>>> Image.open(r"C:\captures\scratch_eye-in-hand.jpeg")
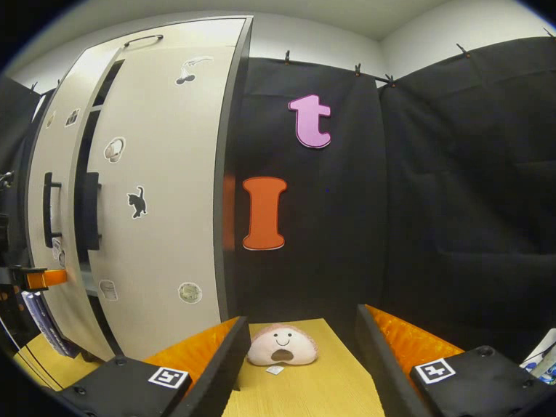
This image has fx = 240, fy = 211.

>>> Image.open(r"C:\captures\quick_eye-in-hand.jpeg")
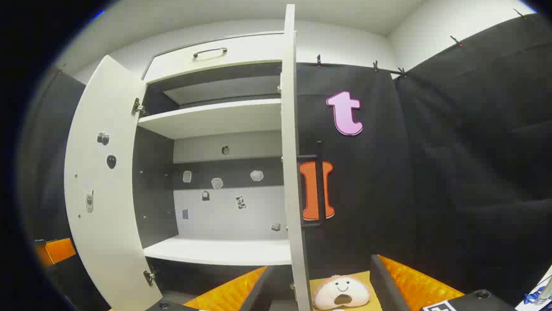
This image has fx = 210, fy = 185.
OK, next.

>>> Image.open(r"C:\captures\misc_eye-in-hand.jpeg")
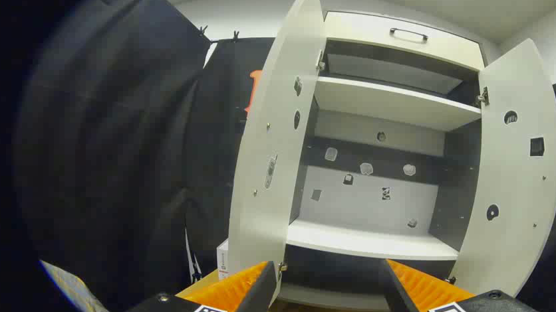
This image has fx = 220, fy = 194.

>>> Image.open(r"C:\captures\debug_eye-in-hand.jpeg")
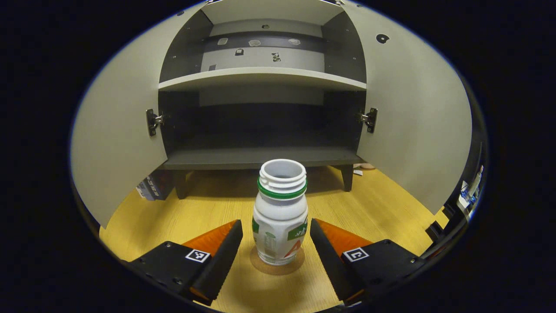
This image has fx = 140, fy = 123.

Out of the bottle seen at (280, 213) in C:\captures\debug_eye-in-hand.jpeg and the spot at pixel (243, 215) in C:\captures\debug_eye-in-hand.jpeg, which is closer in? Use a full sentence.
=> The nearer to the camera, of the bottle seen at (280, 213) in C:\captures\debug_eye-in-hand.jpeg and the spot at pixel (243, 215) in C:\captures\debug_eye-in-hand.jpeg, is the bottle seen at (280, 213) in C:\captures\debug_eye-in-hand.jpeg.
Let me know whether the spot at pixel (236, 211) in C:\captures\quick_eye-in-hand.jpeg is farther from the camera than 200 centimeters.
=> no
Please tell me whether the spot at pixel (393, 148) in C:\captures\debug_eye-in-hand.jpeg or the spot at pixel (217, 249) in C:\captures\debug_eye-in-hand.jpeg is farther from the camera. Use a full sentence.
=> Given the spot at pixel (393, 148) in C:\captures\debug_eye-in-hand.jpeg and the spot at pixel (217, 249) in C:\captures\debug_eye-in-hand.jpeg, the farther one from the lens is the spot at pixel (393, 148) in C:\captures\debug_eye-in-hand.jpeg.
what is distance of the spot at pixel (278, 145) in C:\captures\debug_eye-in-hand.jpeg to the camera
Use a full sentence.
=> Relative to the camera, the spot at pixel (278, 145) in C:\captures\debug_eye-in-hand.jpeg sits at a depth of 33.1 centimeters.
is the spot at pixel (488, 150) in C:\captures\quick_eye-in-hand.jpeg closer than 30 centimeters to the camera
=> no
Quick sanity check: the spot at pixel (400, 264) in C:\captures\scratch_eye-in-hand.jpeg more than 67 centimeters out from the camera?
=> yes
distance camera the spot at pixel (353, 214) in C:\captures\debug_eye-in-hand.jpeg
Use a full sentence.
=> The spot at pixel (353, 214) in C:\captures\debug_eye-in-hand.jpeg has a depth from the camera of 29.2 centimeters.
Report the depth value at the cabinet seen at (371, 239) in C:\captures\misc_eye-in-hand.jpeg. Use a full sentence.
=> The cabinet seen at (371, 239) in C:\captures\misc_eye-in-hand.jpeg appears at a camera distance of 51.6 centimeters.
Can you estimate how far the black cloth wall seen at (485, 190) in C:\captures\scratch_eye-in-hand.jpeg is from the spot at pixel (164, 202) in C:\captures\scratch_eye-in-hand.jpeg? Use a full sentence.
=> The spot at pixel (164, 202) in C:\captures\scratch_eye-in-hand.jpeg and the black cloth wall seen at (485, 190) in C:\captures\scratch_eye-in-hand.jpeg are 95.8 centimeters apart.
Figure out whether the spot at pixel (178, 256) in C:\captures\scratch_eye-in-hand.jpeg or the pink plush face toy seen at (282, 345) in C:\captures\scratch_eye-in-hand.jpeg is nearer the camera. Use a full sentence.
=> Checking the pink plush face toy seen at (282, 345) in C:\captures\scratch_eye-in-hand.jpeg against the spot at pixel (178, 256) in C:\captures\scratch_eye-in-hand.jpeg, the one with less depth is the spot at pixel (178, 256) in C:\captures\scratch_eye-in-hand.jpeg.
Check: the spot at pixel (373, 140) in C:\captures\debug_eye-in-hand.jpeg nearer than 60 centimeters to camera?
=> yes
